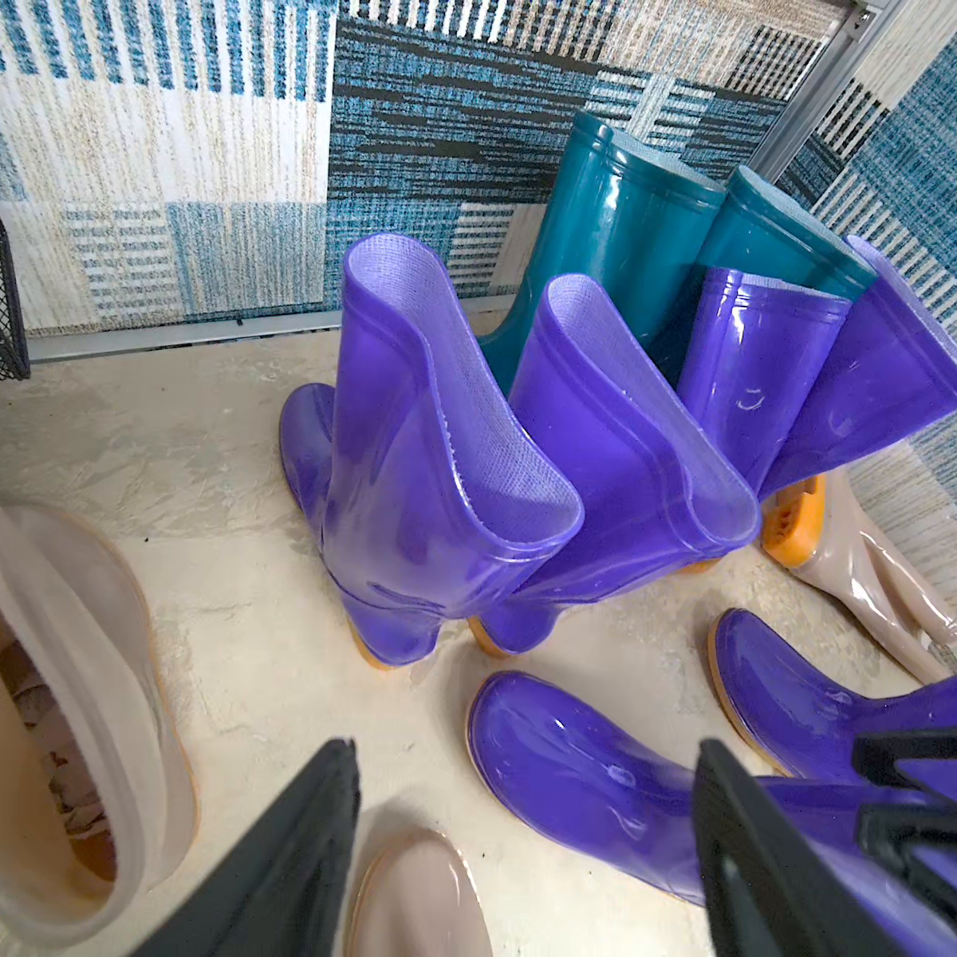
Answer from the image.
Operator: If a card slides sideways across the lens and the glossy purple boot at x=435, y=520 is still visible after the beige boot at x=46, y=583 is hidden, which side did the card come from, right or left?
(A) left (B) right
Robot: (A)
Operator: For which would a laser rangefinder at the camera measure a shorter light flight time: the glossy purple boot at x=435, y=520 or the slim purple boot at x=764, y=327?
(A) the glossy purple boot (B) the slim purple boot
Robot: (A)
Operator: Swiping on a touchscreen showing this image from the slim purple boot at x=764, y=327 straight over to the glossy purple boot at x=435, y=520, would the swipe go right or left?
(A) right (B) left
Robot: (B)
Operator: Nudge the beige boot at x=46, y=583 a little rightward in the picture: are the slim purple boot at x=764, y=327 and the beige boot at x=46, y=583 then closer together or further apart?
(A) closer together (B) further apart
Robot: (A)
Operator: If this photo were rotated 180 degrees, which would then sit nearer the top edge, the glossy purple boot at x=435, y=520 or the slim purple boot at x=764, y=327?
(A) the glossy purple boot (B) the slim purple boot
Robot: (A)
